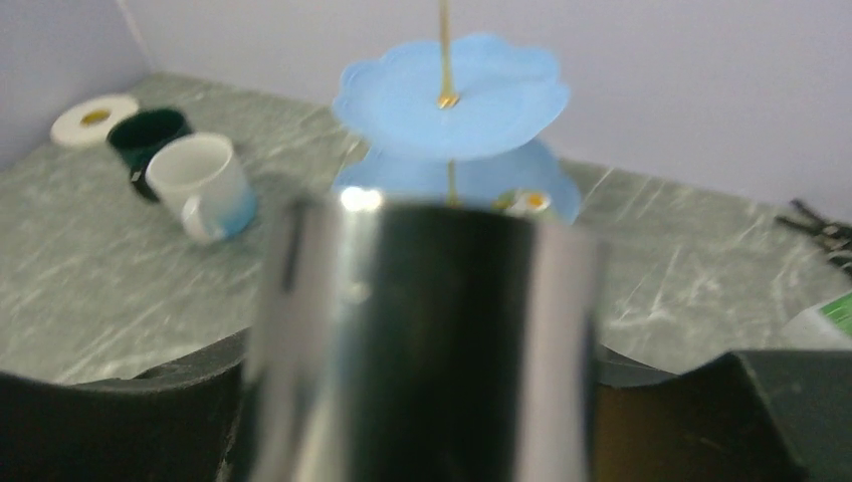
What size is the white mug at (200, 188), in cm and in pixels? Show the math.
Physical size ≈ 12.1 cm
Edges: (178, 138), (223, 237)
Apparent size = √((223 − 178)² + (237 − 138)²) = 109 px
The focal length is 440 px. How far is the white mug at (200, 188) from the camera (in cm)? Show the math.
Depth = focal length × physical size / apparent size = 440 × 12.1 / 109 = 48.8 cm
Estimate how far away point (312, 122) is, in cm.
64.5
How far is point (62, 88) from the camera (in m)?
0.67
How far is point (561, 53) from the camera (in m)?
0.48
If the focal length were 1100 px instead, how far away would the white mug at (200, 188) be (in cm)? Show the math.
Depth = focal length × physical size / apparent size = 1100 × 12.1 / 109 = 122.1 cm
